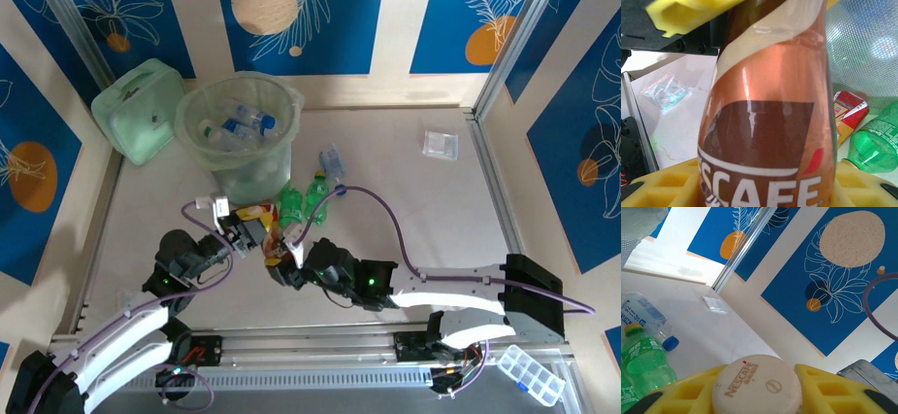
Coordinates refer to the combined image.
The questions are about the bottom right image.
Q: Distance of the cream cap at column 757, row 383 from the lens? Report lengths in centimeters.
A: 6.6 centimeters
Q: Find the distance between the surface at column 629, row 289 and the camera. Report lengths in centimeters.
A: 47.6 centimeters
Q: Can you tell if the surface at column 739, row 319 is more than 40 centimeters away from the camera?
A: yes
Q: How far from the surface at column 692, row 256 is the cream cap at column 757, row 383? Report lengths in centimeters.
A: 75.2 centimeters
